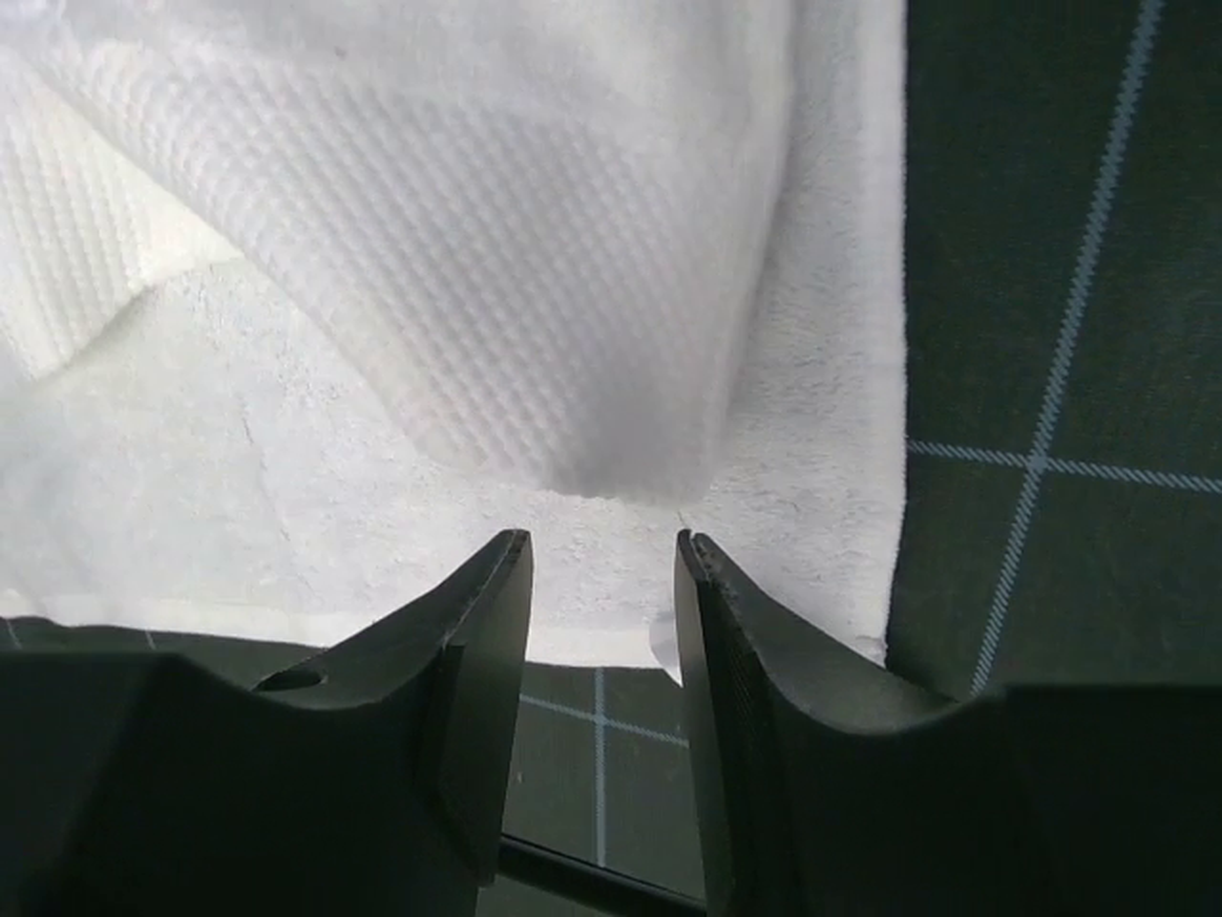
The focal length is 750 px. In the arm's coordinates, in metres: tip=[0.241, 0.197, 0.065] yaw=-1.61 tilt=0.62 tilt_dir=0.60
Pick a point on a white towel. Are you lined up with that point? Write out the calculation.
White towel: pixel (482, 220)
Where the gripper would land if lowered straight down: (650, 492)
Offset right in the picture ≈ -0.031 m
Offset up in the picture ≈ 0.060 m
Picture right, in the arm's axes = (cos(yaw), sin(yaw)) = (cos(-1.61), sin(-1.61)) = (-0.039, -0.999)
Picture up, in the arm's axes = (-sin(yaw), cos(yaw)) = (0.999, -0.039)
Move = offset right × picture right + offset up × picture up = -0.031 × (-0.039, -0.999) + 0.060 × (0.999, -0.039) = (0.061, 0.029) m
New position = tip + move = (0.241, 0.197) + (0.061, 0.029) = (0.302, 0.226) m
Distance to move = √(0.061² + 0.029²) = 0.068 m
Lined up (within 0.02 m)? 0.068 ≥ 0.02, so no
